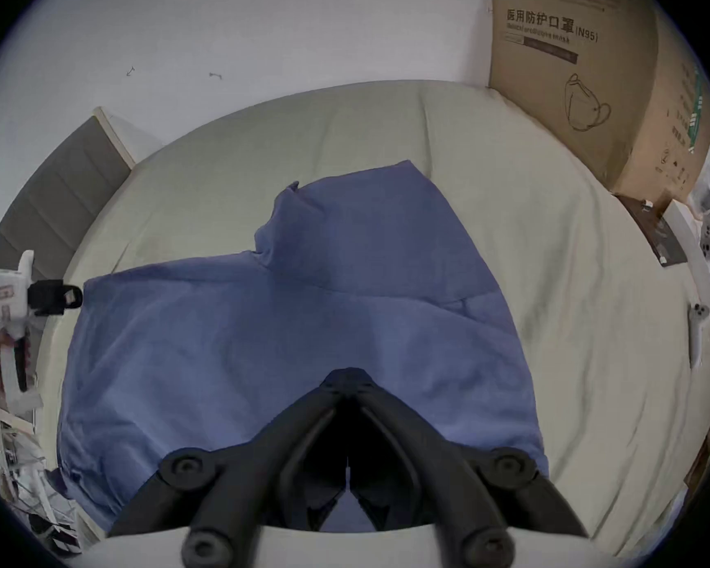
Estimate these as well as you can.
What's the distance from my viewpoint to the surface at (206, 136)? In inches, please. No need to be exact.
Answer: around 19 in
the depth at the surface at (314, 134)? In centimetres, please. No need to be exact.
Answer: around 35 cm
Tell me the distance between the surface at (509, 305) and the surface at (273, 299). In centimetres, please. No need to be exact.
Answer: around 20 cm
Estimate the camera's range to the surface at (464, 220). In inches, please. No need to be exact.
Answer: around 8 in
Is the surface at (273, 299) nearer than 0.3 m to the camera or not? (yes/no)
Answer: yes
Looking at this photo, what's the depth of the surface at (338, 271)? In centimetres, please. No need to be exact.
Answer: around 20 cm
